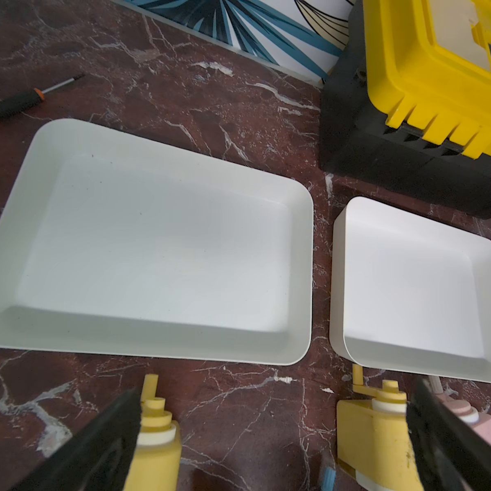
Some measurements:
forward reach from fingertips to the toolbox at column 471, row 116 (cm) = 22.8
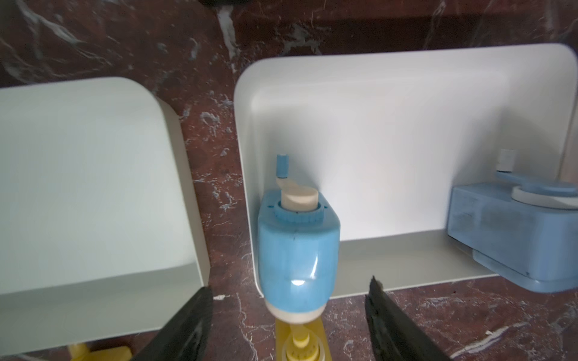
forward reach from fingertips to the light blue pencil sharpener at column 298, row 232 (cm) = 3.2
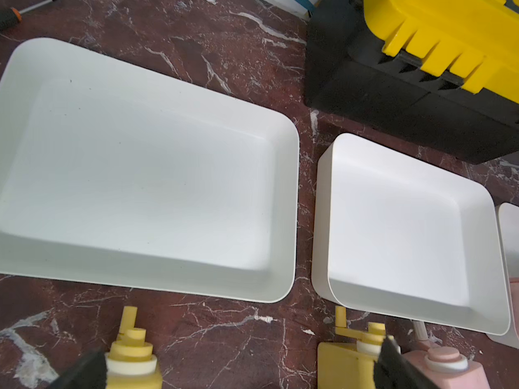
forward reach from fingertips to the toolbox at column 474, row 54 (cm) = 22.2
